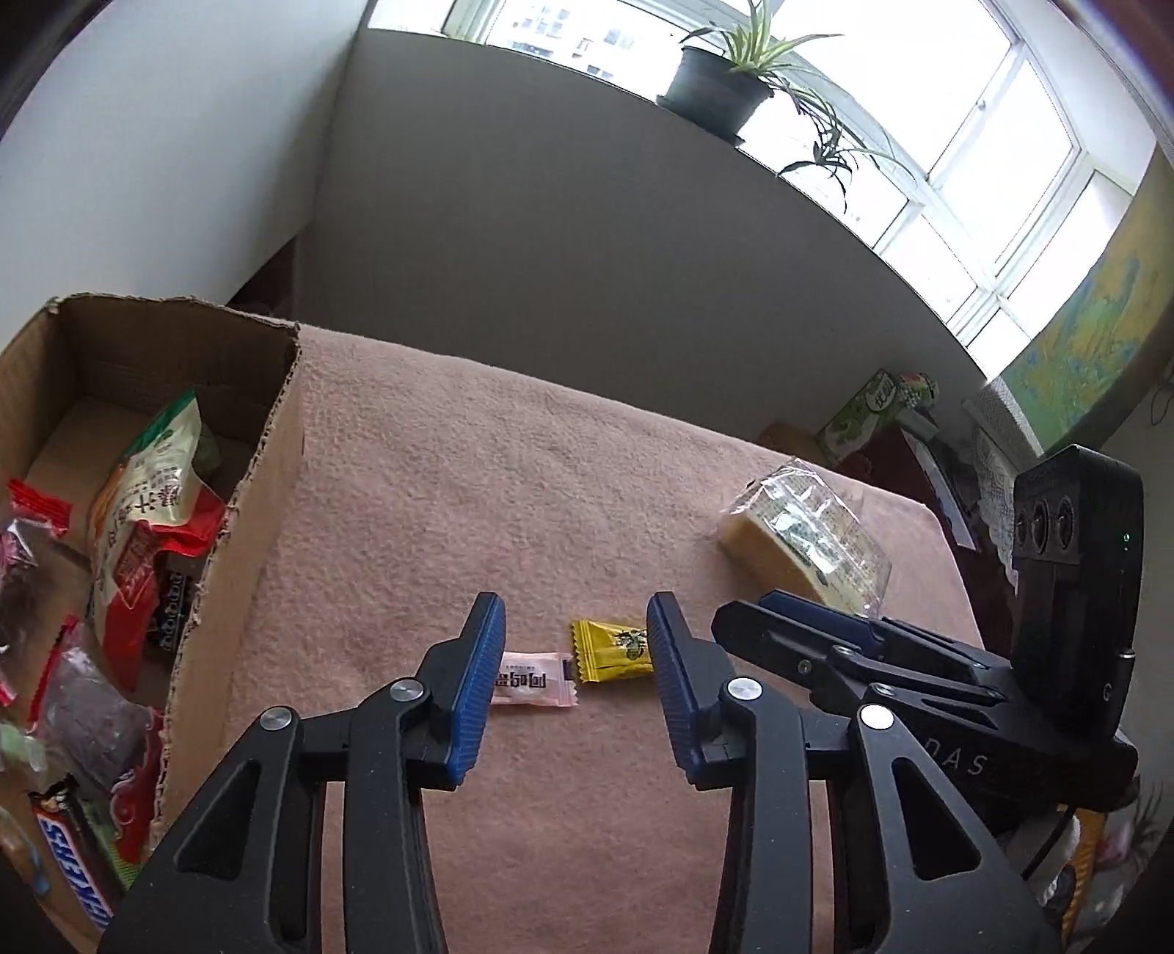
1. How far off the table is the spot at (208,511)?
Approx. 2.4 inches.
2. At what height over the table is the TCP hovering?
Approx. 2.0 inches.
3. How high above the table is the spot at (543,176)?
Approx. 0.9 inches.
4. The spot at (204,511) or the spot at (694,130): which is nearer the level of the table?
The spot at (204,511).
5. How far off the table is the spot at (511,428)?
Approx. 0.0 inches.
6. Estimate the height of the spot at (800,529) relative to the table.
Approx. 1.3 inches.
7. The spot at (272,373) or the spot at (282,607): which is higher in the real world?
The spot at (272,373).
